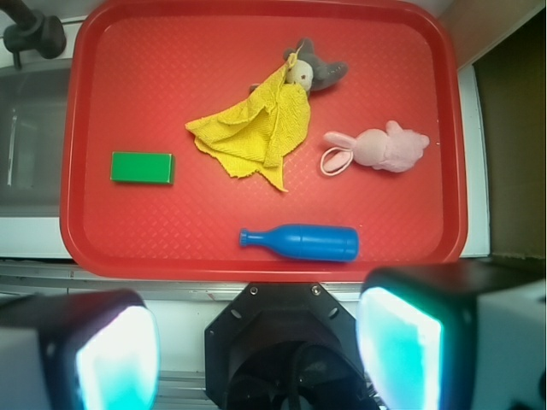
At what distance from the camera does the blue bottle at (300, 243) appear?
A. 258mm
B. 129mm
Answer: A.
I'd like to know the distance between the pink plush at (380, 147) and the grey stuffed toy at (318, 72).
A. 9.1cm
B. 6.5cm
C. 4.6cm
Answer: A.
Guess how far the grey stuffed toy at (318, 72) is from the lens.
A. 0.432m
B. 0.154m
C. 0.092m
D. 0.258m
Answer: D.
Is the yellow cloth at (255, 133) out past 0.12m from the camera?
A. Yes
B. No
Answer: A.
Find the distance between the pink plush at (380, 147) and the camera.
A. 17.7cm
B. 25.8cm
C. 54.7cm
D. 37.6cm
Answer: B.
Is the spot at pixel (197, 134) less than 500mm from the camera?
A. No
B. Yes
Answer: B.
